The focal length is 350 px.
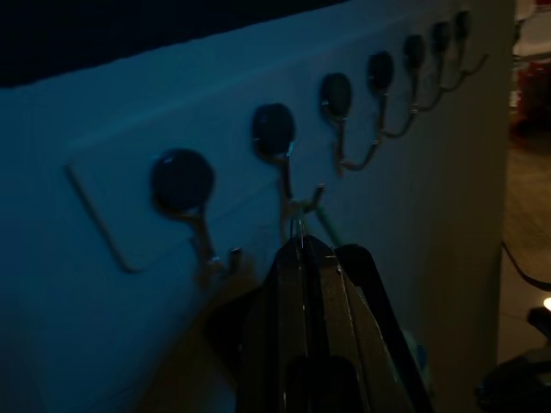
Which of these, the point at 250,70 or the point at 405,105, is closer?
the point at 250,70

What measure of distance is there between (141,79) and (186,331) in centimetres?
9.3

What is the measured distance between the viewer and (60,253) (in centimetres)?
9.9

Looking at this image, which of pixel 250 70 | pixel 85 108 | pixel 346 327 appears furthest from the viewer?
pixel 250 70

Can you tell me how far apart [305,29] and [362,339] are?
141 millimetres

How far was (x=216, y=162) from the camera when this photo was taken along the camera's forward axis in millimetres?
131

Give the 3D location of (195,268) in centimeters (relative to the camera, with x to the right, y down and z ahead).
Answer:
(-3.0, 2.3, 13.2)

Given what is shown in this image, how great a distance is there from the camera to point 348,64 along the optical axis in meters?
0.184

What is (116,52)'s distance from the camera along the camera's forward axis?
0.104 metres

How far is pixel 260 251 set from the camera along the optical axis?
156mm

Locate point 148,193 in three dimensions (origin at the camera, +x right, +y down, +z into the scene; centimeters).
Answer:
(-4.1, -0.5, 11.4)

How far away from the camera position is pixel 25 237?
93 mm

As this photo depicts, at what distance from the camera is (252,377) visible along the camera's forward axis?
0.068m

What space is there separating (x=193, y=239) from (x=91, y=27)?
7.4cm

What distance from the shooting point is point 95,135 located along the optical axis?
3.99 inches

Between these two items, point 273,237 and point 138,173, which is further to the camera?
point 273,237

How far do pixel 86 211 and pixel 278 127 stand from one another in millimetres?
84
